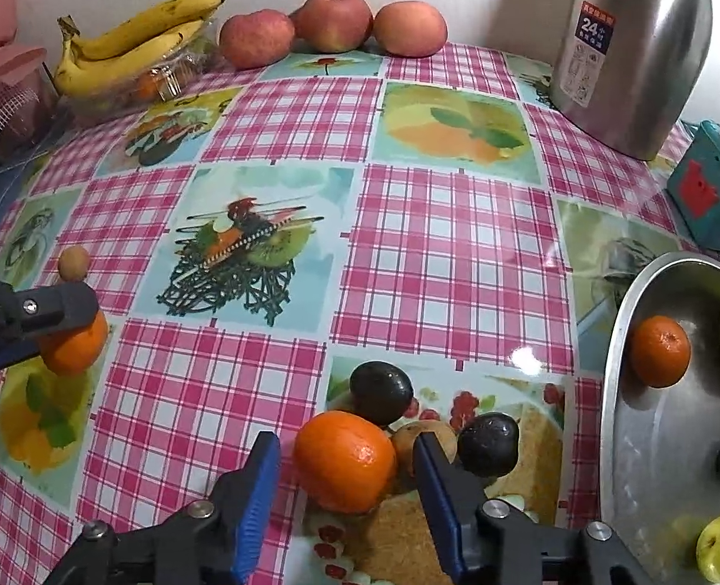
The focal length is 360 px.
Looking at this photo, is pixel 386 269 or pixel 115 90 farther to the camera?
pixel 115 90

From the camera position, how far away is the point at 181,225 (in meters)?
0.211

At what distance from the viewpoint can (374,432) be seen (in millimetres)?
118

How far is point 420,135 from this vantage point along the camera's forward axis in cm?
23.7

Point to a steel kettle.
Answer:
(633, 43)

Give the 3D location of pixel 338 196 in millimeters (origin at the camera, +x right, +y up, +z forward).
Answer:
(-12, 58, 211)

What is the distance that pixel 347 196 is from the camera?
0.211 meters

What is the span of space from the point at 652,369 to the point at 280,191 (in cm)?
23.1

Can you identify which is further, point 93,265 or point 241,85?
point 241,85

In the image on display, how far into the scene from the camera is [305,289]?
18.2 cm

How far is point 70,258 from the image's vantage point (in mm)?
183

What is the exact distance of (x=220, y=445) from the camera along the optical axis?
0.144 metres

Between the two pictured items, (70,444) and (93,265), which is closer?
(70,444)

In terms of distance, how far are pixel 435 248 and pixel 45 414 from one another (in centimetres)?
25.6

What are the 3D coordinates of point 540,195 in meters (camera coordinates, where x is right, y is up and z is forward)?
(0.116, 0.067, 0.210)

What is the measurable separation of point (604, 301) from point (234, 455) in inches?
8.29

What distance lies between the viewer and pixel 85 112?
29.9 cm

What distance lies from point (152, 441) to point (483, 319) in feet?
0.572
